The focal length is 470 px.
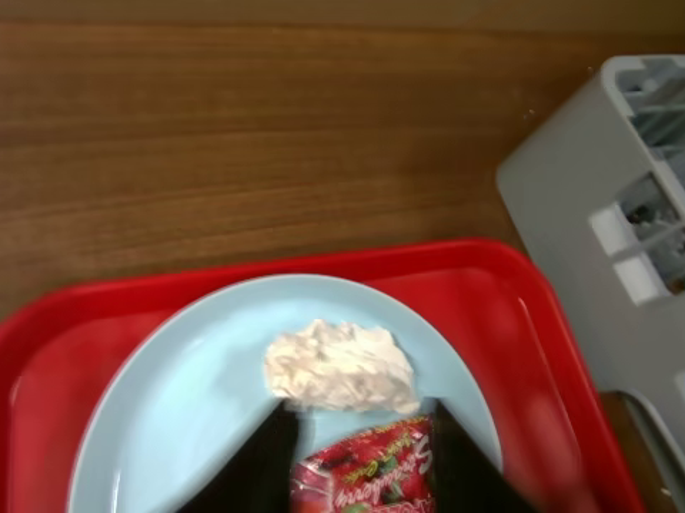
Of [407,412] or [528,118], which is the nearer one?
[407,412]

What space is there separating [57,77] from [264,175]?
135 millimetres

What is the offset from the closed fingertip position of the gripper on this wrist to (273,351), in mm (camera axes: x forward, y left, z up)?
(133, 37, -12)

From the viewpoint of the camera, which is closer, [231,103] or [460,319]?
[460,319]

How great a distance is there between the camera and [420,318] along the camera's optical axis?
0.24m

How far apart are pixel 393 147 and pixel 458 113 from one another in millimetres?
70

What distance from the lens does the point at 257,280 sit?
0.23 metres

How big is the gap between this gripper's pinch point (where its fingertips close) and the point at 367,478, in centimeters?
12.6

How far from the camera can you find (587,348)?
0.27 metres

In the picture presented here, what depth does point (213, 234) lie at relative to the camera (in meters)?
0.26

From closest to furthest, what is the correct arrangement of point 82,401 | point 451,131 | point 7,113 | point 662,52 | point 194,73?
point 82,401, point 7,113, point 194,73, point 451,131, point 662,52

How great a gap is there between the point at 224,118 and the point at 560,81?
0.949 feet

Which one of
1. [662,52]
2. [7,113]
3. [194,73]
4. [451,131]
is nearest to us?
[7,113]

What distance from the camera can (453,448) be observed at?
70 mm

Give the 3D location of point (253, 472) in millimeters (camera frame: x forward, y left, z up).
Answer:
(64, 12, -30)

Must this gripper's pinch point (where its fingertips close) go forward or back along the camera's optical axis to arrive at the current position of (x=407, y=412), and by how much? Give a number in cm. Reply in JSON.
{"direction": "forward", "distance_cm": 13.2}

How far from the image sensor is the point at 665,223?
0.22m

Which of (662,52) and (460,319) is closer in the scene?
(460,319)

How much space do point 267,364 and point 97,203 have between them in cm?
12.7

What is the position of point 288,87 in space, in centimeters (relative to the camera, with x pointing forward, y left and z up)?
(31.9, 3.6, 11.6)

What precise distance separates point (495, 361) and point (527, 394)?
0.03 m

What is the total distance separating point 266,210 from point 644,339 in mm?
219

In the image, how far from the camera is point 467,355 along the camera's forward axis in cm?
26.0

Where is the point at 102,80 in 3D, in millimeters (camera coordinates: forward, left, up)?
(287, 146, 107)

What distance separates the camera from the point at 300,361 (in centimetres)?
22.6

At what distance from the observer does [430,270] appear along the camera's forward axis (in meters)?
0.28

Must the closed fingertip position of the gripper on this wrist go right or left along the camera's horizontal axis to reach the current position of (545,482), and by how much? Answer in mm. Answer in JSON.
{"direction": "right", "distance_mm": 105}
